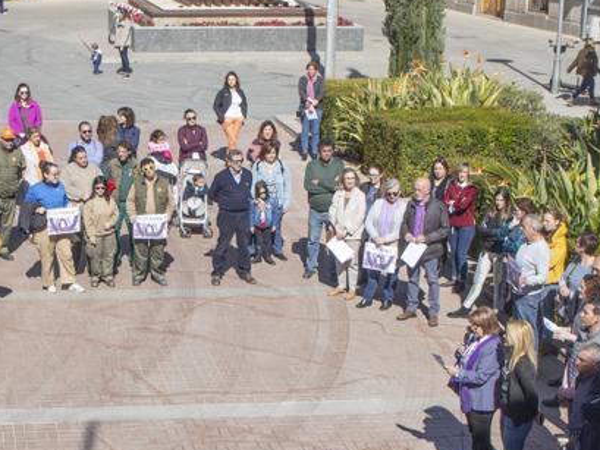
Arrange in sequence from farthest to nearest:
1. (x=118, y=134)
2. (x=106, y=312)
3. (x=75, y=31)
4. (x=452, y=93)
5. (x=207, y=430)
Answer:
1. (x=75, y=31)
2. (x=452, y=93)
3. (x=118, y=134)
4. (x=106, y=312)
5. (x=207, y=430)

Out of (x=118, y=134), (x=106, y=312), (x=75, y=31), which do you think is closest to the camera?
(x=106, y=312)

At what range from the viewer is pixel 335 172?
15669 millimetres

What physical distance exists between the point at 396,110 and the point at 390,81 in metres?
3.19

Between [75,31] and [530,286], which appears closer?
[530,286]

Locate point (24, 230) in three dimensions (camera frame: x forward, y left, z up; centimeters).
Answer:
(1700, 342, -7)

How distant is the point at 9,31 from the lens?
123ft

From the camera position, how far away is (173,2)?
35.4 meters

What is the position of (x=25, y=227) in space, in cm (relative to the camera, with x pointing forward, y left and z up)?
(1701, 340, -3)

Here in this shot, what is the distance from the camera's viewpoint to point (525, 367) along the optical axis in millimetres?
9835

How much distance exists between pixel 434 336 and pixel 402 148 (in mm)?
4914

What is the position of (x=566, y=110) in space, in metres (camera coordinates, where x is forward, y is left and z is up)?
(28.42, -5.28, 2.26)

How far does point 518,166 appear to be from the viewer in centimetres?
1827

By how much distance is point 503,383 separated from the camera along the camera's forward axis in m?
10.1

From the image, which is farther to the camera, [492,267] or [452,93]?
[452,93]

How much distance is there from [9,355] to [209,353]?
191 centimetres

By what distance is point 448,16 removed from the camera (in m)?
45.1

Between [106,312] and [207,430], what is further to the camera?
[106,312]

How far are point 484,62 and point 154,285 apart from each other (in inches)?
822

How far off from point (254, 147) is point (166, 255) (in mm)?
1805

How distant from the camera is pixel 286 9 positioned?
1354 inches

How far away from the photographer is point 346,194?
15008 millimetres

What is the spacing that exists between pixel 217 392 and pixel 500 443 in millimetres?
2516
